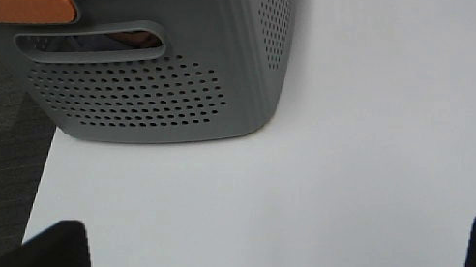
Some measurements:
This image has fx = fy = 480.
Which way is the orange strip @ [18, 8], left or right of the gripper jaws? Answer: left
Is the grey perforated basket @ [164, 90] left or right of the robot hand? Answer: left
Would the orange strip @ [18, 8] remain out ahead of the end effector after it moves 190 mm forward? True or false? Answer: true
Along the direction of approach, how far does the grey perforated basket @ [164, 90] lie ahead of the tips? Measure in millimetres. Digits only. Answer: 290
